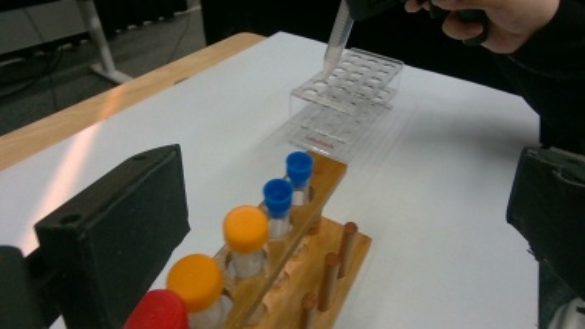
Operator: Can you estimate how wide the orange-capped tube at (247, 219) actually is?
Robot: About 2 cm
